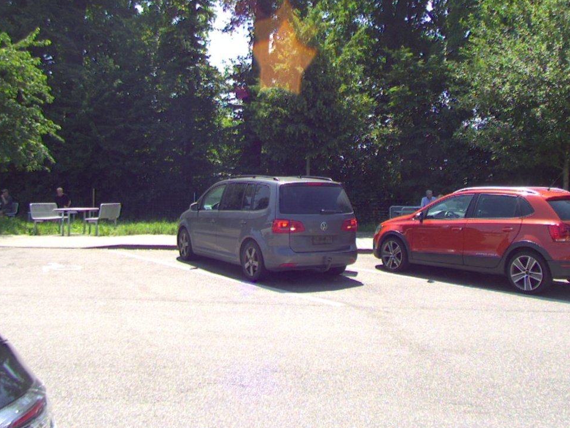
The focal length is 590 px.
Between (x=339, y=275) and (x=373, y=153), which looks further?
(x=373, y=153)

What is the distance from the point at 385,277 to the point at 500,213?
196 cm

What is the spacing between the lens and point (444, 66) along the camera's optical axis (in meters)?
25.1

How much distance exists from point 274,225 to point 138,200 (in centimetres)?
2106

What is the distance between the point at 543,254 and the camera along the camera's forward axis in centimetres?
847

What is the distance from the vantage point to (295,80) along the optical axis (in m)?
18.1

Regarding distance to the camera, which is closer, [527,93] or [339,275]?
[339,275]

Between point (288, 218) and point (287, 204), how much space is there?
1.02 ft

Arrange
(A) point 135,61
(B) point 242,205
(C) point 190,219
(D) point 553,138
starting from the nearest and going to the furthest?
(B) point 242,205
(C) point 190,219
(D) point 553,138
(A) point 135,61

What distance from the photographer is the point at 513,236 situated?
8.80m

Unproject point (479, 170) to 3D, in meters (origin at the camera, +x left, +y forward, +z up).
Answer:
(-7.81, 24.39, 1.72)

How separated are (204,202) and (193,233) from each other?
60cm

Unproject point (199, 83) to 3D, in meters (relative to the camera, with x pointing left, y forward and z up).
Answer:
(3.84, 25.81, 5.64)

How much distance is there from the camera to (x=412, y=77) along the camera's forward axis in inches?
1012

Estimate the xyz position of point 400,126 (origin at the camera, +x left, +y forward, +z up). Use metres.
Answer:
(-5.18, 26.96, 3.82)

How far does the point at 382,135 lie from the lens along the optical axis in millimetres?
24756

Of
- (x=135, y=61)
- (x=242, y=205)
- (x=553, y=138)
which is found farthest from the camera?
(x=135, y=61)

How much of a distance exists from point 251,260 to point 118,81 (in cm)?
1869

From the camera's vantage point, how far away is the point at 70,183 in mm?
28258

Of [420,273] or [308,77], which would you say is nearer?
[420,273]

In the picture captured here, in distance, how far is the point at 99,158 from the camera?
25964mm

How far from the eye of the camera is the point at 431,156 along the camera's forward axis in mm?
24799

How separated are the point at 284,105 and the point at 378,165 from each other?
7754 millimetres
